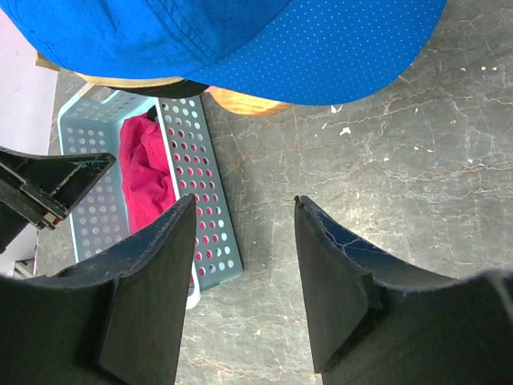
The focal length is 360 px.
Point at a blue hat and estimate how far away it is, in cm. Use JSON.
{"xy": [302, 25], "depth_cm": 20.5}
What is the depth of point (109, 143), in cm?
54.6
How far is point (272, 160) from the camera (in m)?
0.38
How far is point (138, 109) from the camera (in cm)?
52.1
